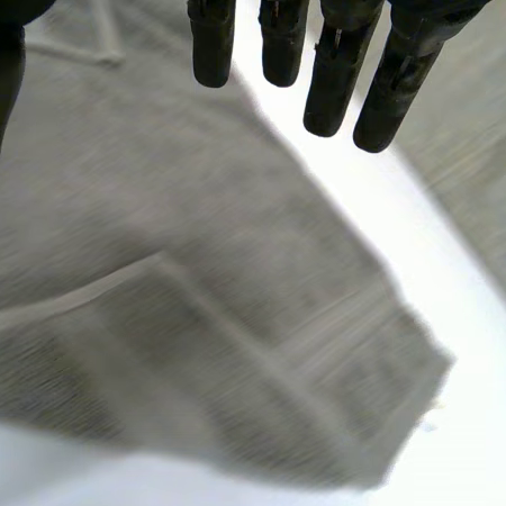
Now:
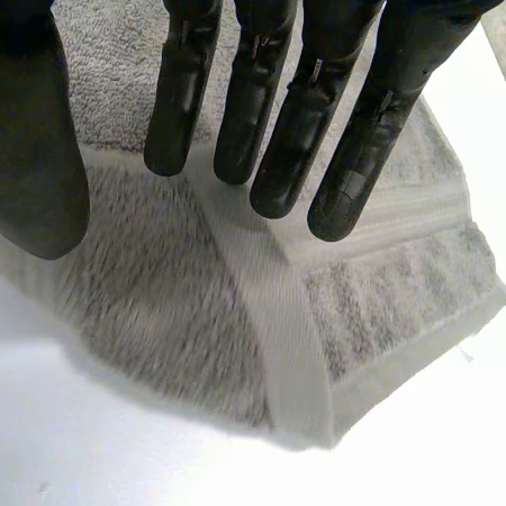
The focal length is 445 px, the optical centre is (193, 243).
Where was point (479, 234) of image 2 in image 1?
[412, 315]
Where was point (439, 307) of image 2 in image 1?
[396, 395]
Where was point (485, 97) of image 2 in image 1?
[386, 183]
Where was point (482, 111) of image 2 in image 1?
[388, 197]
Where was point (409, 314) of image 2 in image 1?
[375, 410]
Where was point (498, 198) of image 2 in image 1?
[420, 270]
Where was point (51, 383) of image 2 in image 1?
out of view
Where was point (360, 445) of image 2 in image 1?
out of view
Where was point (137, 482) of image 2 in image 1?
out of view
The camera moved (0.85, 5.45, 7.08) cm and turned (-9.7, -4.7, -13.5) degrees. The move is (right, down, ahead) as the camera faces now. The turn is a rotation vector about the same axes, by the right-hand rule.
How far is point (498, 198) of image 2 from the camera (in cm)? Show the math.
Same point in image 1: (420, 270)
Lens distortion: small
Without the rotation = (420, 270) rotated by (9.7, 4.7, 13.5) degrees = (462, 254)
Shift in y = 254 - 198 = 56 px
Pixels from centre = 254 - 243 = 11 px
Depth = (focal length × move down - pixels from centre × move ahead) / shift = (445 × 5.45 - 11 × 7.08) / 56 = (2425.25 - 77.88) / 56 = 2347.37 / 56 = 41.9 cm
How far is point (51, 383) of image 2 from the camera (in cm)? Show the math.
Same point in image 1: out of view, so can't triangulate
Estimated depth ≈ 13.4 cm
